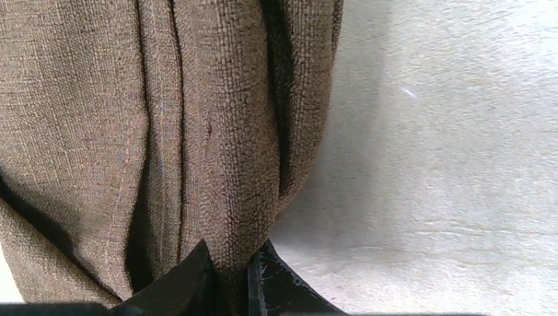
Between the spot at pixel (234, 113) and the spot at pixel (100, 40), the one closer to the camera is the spot at pixel (234, 113).
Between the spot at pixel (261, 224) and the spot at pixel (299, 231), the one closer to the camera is the spot at pixel (261, 224).
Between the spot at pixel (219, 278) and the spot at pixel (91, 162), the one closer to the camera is the spot at pixel (219, 278).
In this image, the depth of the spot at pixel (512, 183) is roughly 11.8 centimetres.
